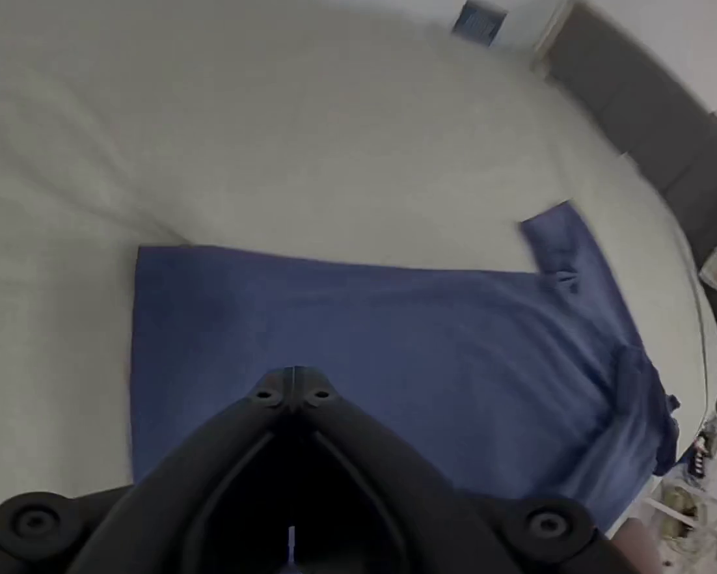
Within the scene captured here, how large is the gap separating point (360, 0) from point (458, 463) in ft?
3.267

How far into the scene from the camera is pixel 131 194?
26.5 centimetres

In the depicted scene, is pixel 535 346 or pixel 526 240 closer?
pixel 535 346

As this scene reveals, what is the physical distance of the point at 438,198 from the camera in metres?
0.424

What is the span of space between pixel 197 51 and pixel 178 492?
52.0 cm

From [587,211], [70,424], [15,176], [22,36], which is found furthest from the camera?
[587,211]

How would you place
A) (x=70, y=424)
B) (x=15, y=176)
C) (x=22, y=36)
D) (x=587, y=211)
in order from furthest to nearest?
1. (x=587, y=211)
2. (x=22, y=36)
3. (x=15, y=176)
4. (x=70, y=424)

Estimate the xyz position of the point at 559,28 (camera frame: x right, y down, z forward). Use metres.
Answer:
(0.736, -0.803, 0.939)

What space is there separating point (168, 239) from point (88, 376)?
124 millimetres

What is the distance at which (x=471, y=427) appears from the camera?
31.2 centimetres

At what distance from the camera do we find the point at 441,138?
49.5cm

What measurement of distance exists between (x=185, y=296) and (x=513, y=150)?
1.809 ft

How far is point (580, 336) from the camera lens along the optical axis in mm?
422

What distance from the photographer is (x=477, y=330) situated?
0.360 metres

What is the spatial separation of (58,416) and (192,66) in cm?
42.1

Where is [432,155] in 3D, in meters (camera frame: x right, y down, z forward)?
(0.101, -0.168, 0.463)

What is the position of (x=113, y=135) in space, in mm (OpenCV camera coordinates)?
(-235, -139, 280)

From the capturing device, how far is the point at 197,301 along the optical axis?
25.4 cm

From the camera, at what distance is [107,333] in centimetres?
21.6

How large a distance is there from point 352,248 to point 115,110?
0.287 metres

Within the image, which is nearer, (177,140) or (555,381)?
(177,140)

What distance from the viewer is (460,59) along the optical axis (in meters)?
0.725

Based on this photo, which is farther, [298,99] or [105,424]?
[298,99]
